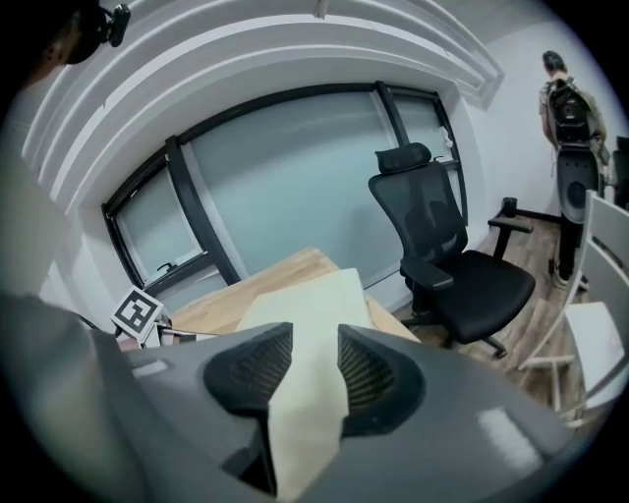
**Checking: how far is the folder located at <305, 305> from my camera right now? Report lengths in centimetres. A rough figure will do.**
25 cm.

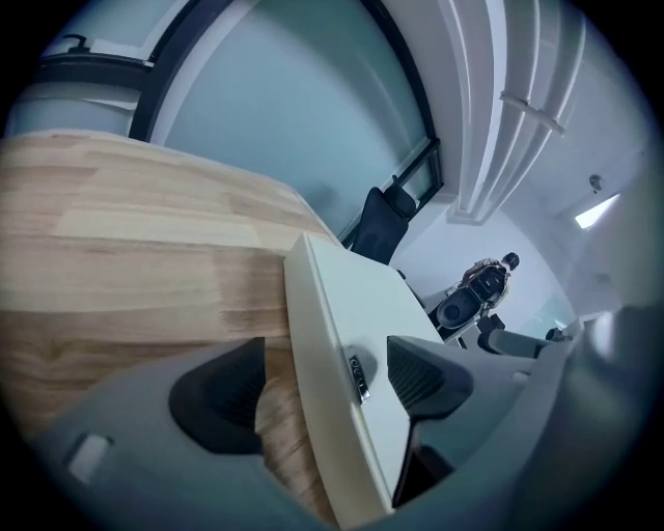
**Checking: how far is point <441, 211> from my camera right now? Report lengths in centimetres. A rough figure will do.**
185 cm.

